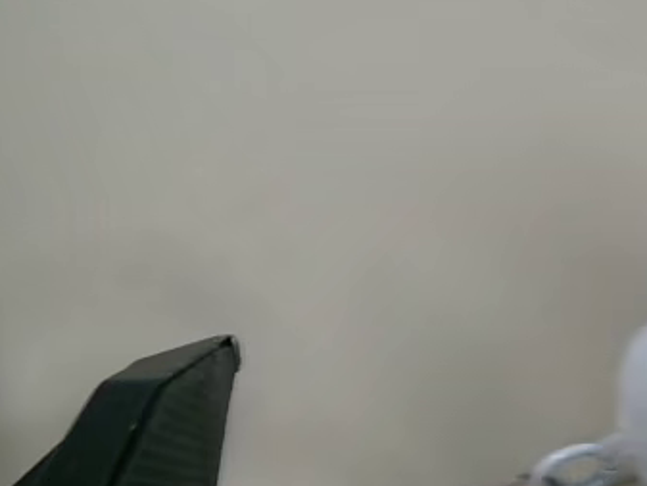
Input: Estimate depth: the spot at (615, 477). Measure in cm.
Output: 18.5 cm.
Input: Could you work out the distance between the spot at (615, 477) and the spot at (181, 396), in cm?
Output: 14.4 cm.
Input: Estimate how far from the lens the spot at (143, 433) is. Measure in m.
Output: 0.073 m.
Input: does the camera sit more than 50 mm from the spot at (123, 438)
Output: Yes.
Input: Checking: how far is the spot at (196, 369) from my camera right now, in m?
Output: 0.089 m.
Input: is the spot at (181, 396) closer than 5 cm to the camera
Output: No.
